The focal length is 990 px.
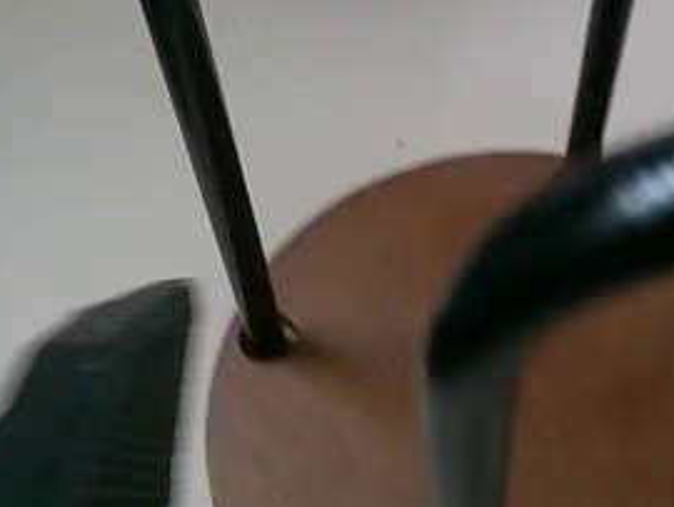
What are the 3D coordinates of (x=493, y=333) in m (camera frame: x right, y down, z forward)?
(0.010, 0.005, 0.065)

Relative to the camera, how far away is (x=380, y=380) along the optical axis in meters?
0.178

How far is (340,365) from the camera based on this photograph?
0.589ft

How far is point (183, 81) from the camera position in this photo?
0.114 m

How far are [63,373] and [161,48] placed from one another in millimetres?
46

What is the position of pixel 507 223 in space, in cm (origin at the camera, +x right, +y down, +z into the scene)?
(1.1, -0.2, 6.3)

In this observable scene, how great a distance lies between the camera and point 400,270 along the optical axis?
18.9cm

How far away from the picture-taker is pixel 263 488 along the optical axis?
169mm

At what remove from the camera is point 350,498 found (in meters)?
0.167

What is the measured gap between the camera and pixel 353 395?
0.579 feet

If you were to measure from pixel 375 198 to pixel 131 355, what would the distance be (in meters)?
0.120

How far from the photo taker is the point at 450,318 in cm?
6.7

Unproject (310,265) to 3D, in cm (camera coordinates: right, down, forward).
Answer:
(-0.5, 0.2, 19.0)

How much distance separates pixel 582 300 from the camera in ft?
0.199
